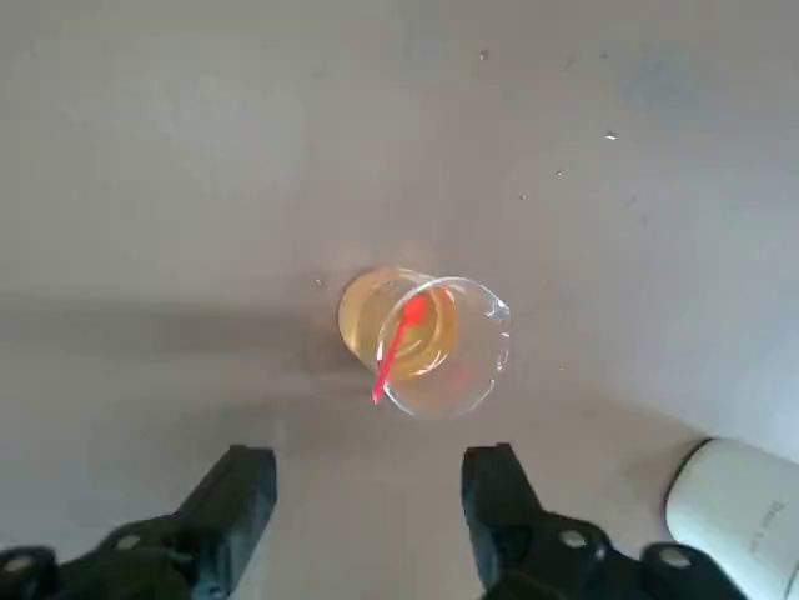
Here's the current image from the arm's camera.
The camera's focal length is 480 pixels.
How far should the jaws open to grab the measuring cup?
(a) 2.9 inches
(b) 4.8 inches
Answer:
(a) 2.9 inches
Need to know how long the measuring cup is before moving on.
(a) 7.8 inches
(b) 4.2 inches
Answer:
(b) 4.2 inches
